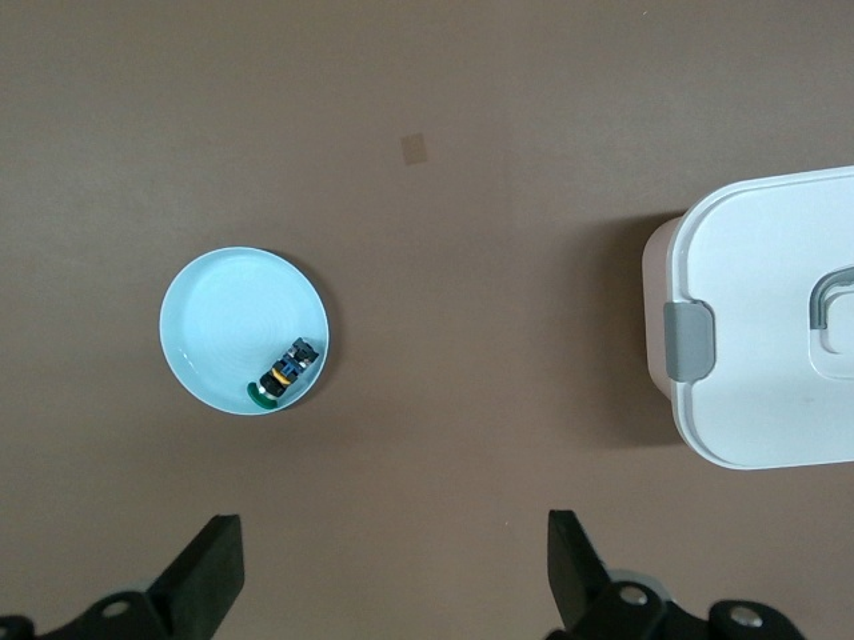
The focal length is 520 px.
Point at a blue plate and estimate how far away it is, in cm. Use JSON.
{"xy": [238, 306], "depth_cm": 56.8}
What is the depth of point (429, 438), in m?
0.587
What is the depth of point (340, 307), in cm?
56.6
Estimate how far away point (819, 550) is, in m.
0.595
